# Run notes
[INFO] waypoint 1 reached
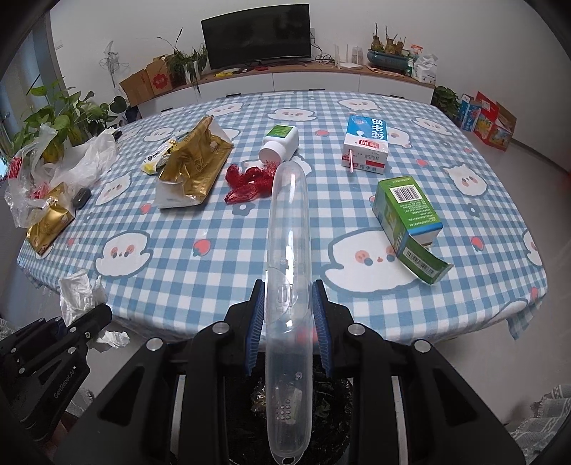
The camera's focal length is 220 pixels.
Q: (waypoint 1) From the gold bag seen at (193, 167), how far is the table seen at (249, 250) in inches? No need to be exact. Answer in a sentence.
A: The actual distance between the gold bag seen at (193, 167) and the table seen at (249, 250) is close to 6 inches.
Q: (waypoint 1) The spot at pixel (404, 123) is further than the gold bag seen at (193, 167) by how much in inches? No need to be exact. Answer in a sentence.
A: The extra depth of the spot at pixel (404, 123) over the gold bag seen at (193, 167) is 5 inches.
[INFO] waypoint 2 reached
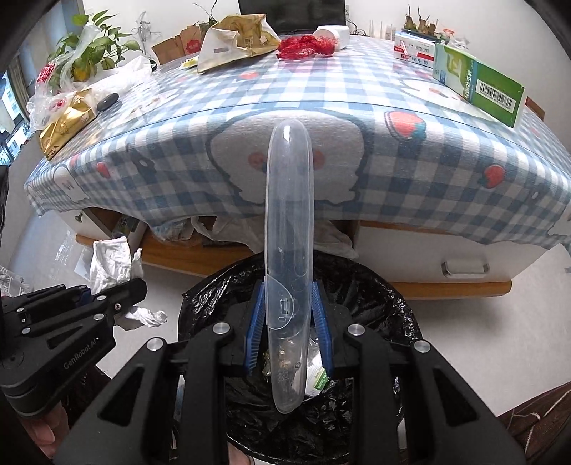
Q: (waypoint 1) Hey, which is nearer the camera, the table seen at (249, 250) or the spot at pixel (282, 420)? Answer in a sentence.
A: Between the spot at pixel (282, 420) and the table seen at (249, 250), the nearer to the camera turns out to be the spot at pixel (282, 420).
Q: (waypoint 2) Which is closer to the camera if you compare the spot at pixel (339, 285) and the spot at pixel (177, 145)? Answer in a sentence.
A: Comparing the spot at pixel (339, 285) with the spot at pixel (177, 145), the nearer to the camera is the spot at pixel (177, 145).
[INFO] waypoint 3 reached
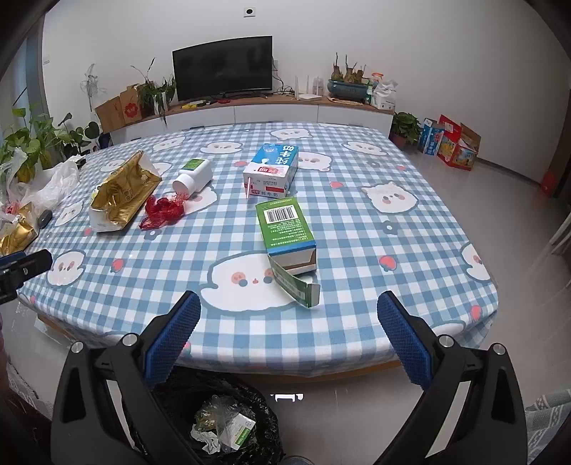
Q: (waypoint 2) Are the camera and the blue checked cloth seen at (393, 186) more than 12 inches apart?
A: Nope.
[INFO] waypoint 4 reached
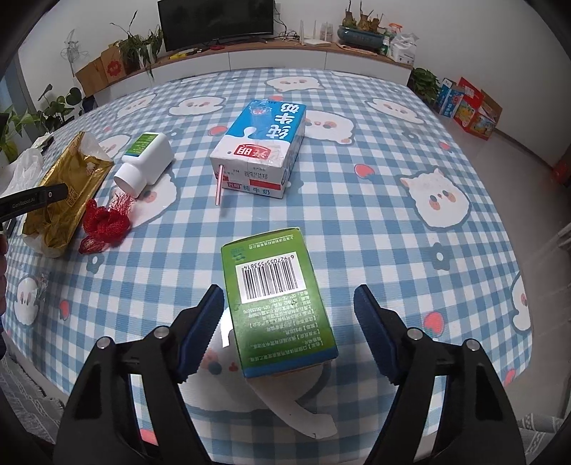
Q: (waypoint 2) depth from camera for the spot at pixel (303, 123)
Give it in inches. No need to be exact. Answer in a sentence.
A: The camera is separated from the spot at pixel (303, 123) by 5 inches.
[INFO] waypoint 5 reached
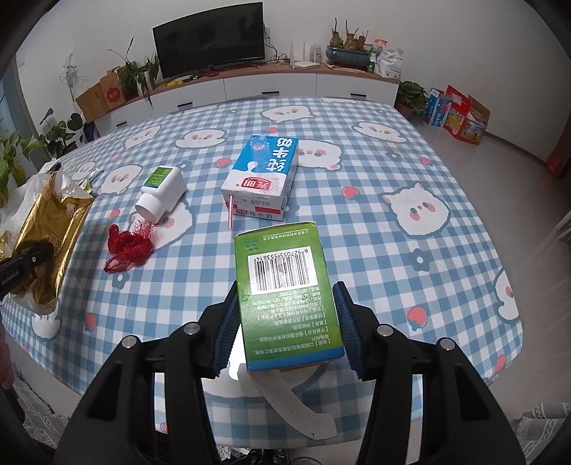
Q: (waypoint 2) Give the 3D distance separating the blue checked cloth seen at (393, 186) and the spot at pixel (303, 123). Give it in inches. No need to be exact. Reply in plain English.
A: Straight-line distance, the blue checked cloth seen at (393, 186) to the spot at pixel (303, 123): 3 inches.
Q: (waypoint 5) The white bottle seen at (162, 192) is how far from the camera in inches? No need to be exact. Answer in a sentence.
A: The white bottle seen at (162, 192) lies at roughly 9 inches from the camera.
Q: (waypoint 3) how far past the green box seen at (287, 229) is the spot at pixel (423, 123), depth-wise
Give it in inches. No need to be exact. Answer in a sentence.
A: Subtracting the depth of the green box seen at (287, 229) from that of the spot at pixel (423, 123) gives 53 inches.
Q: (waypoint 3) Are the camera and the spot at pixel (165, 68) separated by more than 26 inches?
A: Yep.
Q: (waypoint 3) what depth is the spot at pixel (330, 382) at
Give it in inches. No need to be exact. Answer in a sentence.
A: The distance between the lens and the spot at pixel (330, 382) is 21 inches.
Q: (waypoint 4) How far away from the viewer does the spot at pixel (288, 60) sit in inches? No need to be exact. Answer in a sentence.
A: Looking through the camera, the spot at pixel (288, 60) is about 40 inches away.
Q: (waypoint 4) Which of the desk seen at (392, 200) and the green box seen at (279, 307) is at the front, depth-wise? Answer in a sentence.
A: Of the desk seen at (392, 200) and the green box seen at (279, 307), the shallower in depth is the green box.
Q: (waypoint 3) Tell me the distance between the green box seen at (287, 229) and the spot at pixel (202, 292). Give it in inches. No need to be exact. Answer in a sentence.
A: A string stretched from the green box seen at (287, 229) to the spot at pixel (202, 292) would measure 4 inches.
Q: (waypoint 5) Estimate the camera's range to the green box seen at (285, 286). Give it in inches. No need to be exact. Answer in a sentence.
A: In camera coordinates, the green box seen at (285, 286) has a depth of 4 inches.
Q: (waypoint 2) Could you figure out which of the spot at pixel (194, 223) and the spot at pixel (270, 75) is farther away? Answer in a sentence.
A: Ranking the spot at pixel (194, 223) and the spot at pixel (270, 75) by depth, the farther comes out as the spot at pixel (194, 223).
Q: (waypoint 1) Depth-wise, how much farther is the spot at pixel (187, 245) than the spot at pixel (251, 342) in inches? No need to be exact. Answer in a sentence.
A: The spot at pixel (187, 245) sits deeper in the scene than the spot at pixel (251, 342), by 7 inches.
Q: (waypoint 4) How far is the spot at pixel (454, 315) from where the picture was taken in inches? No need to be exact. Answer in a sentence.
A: The camera is separated from the spot at pixel (454, 315) by 6 inches.
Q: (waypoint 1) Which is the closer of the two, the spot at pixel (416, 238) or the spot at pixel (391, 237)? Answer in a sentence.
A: Comparing how far the spot at pixel (416, 238) and the spot at pixel (391, 237) are from the camera, the nearer is the spot at pixel (416, 238).
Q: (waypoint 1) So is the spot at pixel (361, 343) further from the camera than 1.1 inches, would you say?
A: Yep.
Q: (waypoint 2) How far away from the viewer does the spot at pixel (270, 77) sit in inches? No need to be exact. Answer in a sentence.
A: The z-distance from the camera to the spot at pixel (270, 77) is 6 inches.
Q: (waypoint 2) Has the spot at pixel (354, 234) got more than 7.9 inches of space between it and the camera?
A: Yep.
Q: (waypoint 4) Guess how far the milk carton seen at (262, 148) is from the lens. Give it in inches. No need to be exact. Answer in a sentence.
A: Relative to the camera, the milk carton seen at (262, 148) sits at a depth of 7 inches.
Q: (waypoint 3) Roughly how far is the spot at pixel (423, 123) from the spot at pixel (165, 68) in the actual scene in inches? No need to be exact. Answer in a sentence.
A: Measured point to point, the spot at pixel (423, 123) and the spot at pixel (165, 68) are 89 inches apart.
